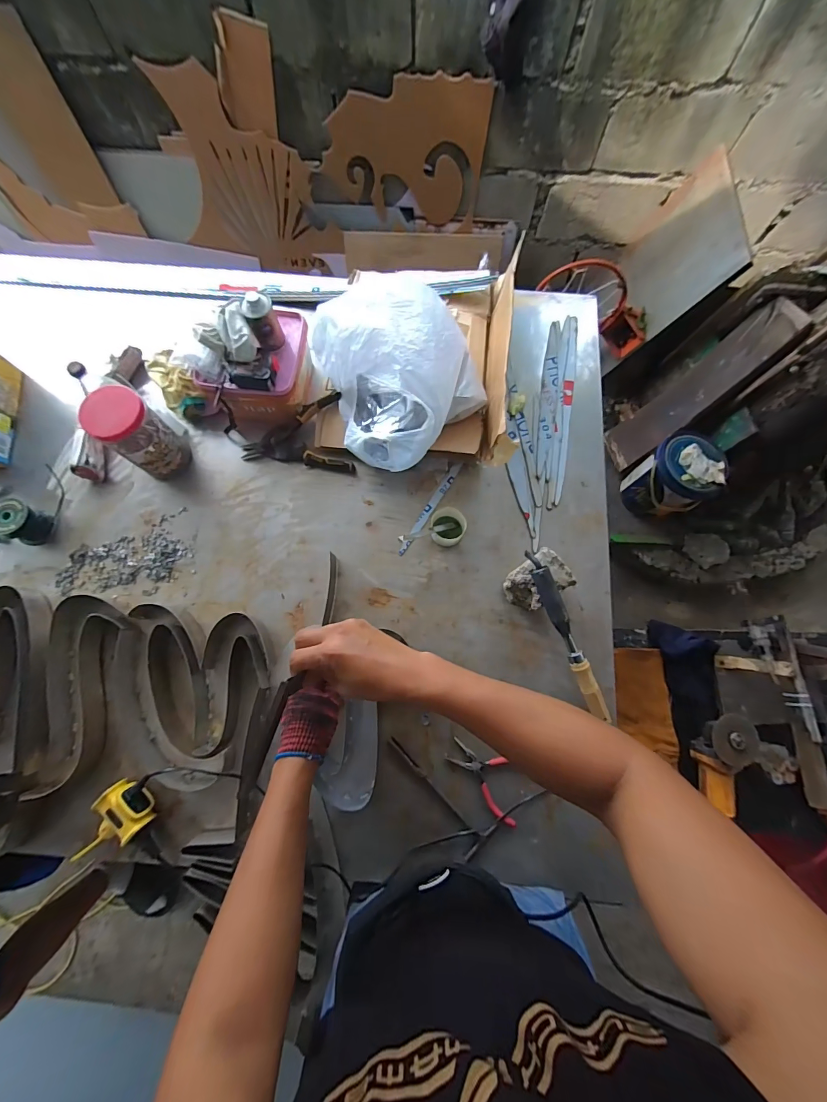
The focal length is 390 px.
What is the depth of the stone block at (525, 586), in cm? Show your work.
Endpoints: (508, 602), (565, 563)
Physical size ≈ 12.7 cm
Size in pixels = √((565 − 508)² + (602 − 563)²) = 69 px
Depth = focal length × physical size / size in pixels = 390 × 12.7 / 69 = 71.8 cm
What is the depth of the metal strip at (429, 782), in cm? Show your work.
Endpoints: (389, 739), (468, 831)
Physical size ≈ 20.6 cm
Size in pixels = √((468 − 389)² + (831 − 739)²) = 121 px
Depth = focal length × physical size / size in pixels = 390 × 20.6 / 121 = 66.4 cm
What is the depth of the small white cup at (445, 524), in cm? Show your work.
Endpoints: (447, 506), (447, 547)
Physical size ≈ 8.0 cm
Size in pixels = 547 − 506 = 41 px
Depth = focal length × physical size / size in pixels = 390 × 8.0 / 41 = 76.1 cm
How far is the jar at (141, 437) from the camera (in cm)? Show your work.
Endpoints: (85, 396), (189, 464)
Physical size ≈ 23.4 cm
Size in pixels = √((189 − 85)² + (464 − 396)²) = 124 px
Depth = focal length × physical size / size in pixels = 390 × 23.4 / 124 = 73.6 cm
